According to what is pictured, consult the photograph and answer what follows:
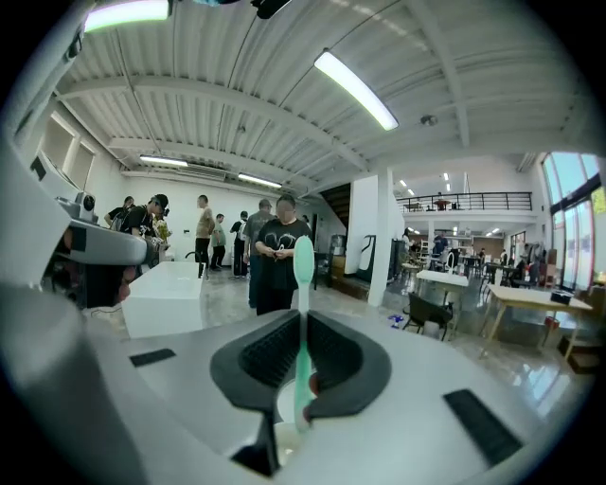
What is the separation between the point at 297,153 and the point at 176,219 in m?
3.645

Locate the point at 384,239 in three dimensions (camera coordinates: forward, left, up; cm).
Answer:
(223.7, -138.4, 3.3)

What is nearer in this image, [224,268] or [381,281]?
[381,281]

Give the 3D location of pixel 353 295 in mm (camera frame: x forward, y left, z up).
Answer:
(2656, -998, -1074)

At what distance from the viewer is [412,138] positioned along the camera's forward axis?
5.229ft

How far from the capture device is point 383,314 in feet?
6.311

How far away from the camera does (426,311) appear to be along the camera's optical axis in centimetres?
97.9

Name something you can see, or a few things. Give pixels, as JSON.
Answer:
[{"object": "single mint-green toothbrush", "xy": [301, 276]}]

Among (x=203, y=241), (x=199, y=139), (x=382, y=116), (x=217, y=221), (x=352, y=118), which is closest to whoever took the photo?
(x=382, y=116)

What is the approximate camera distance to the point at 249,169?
305.7 centimetres

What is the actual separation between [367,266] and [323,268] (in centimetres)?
109.5

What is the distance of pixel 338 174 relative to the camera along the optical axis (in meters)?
3.106

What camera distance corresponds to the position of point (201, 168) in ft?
9.491

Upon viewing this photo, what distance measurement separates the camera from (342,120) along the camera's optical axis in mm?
1599

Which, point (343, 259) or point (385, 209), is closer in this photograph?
point (385, 209)

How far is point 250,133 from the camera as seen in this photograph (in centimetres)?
199.6

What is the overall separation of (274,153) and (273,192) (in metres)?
1.690

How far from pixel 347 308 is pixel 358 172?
8.553 ft
